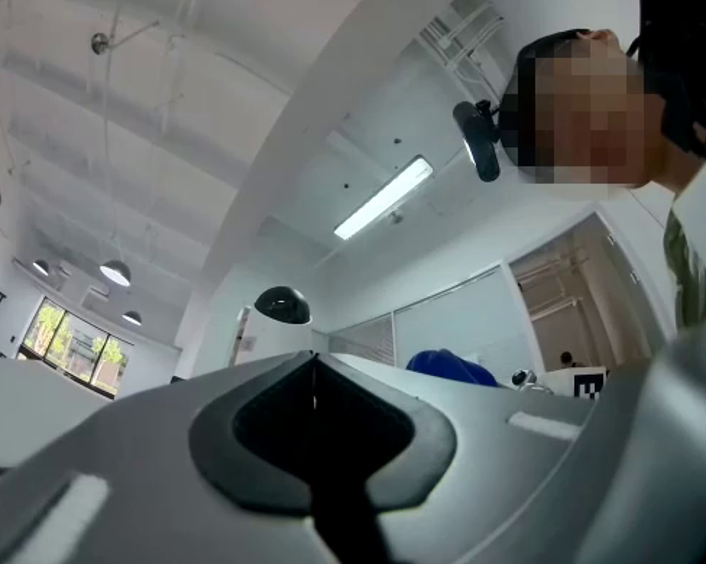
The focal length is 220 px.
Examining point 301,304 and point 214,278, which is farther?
point 214,278

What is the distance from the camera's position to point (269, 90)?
1.540 meters

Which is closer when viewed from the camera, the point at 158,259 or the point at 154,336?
the point at 158,259

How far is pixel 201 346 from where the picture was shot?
2062mm

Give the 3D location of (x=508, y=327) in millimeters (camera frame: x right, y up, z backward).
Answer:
(1287, -401, -1677)

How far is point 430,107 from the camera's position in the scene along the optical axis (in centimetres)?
181.4

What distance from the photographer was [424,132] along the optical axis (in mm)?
2048

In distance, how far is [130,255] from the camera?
3.001 meters

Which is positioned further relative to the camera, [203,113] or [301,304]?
[203,113]

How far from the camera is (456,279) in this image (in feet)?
7.323

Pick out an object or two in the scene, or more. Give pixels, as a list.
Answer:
- cloth (452, 368)

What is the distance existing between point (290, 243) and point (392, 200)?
198.8cm

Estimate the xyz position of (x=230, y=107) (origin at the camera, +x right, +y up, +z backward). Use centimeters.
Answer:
(-124.1, 182.3, -162.1)

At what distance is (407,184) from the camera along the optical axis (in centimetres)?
177.8

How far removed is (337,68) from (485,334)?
2.093m

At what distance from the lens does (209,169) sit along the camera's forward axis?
7.177ft

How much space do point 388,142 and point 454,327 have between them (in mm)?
2051

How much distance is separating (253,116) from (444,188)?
2.353 meters
